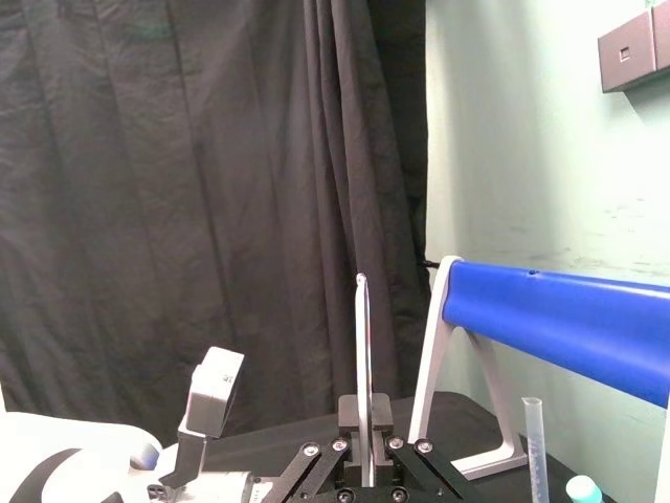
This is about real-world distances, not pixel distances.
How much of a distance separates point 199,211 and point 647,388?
3.506ft

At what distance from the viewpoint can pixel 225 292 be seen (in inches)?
44.94

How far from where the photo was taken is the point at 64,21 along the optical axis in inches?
43.06

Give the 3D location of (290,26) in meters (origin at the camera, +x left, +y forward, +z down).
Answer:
(0.131, 1.105, -0.625)

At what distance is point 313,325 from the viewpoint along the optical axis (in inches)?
42.06

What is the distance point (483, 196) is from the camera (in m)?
1.065

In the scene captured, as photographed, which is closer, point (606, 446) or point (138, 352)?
point (606, 446)

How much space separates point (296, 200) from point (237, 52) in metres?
0.427

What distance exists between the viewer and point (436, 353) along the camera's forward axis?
1.578 feet

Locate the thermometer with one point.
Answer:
(363, 357)

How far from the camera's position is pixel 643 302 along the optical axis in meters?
0.254

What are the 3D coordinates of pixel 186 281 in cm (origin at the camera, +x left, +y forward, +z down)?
(42.1, 114.0, 6.4)

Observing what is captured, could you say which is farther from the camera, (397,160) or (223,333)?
(223,333)

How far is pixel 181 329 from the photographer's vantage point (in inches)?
45.27

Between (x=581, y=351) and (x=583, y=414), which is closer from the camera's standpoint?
(x=581, y=351)

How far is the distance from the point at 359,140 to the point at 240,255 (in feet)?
1.581

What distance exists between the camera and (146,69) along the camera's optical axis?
1.101m

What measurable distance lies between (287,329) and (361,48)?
28.35 inches
